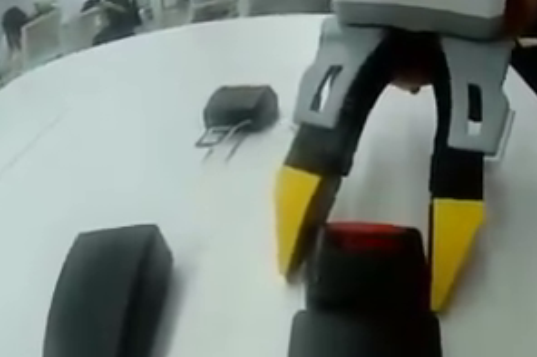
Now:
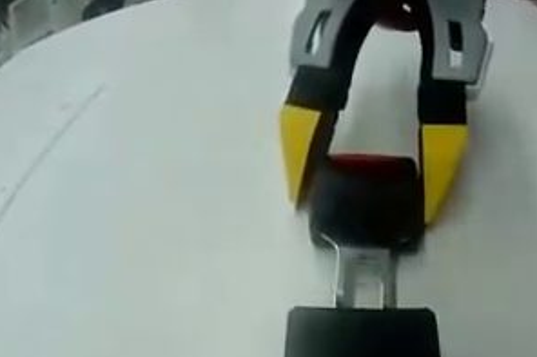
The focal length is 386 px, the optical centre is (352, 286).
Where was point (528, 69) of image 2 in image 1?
hidden
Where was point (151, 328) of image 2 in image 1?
[40, 257]
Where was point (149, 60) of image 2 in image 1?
[110, 88]
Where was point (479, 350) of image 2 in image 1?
[232, 271]
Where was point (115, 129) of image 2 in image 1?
[67, 139]
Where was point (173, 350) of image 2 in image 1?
[46, 268]
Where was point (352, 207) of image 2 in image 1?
moved
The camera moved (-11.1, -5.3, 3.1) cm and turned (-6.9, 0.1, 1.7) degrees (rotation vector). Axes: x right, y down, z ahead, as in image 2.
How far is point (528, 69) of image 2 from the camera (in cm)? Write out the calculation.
Match in image 1: hidden, so can't triangulate
Estimated depth ~ 32.1 cm
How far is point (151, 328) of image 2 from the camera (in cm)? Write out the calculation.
Match in image 1: (40, 257)
Lens distortion: too large to triangulate
Estimated depth ~ 15.0 cm
